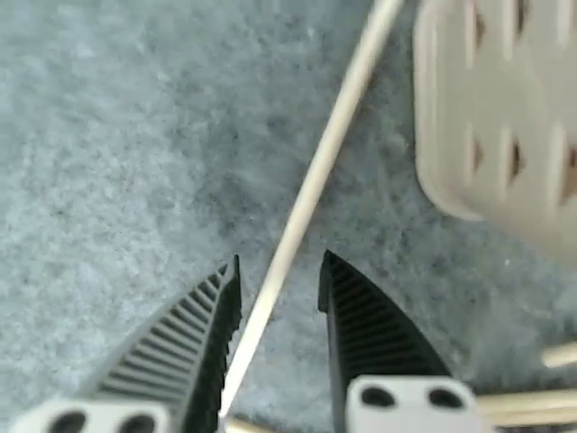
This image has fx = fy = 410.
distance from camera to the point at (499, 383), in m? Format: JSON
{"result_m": 0.137}

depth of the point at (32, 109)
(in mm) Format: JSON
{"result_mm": 122}

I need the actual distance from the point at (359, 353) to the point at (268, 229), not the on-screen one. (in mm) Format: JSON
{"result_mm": 51}

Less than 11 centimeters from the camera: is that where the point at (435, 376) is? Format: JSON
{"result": true}

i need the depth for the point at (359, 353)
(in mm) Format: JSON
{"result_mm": 89}

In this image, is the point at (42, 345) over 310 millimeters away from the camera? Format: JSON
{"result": false}

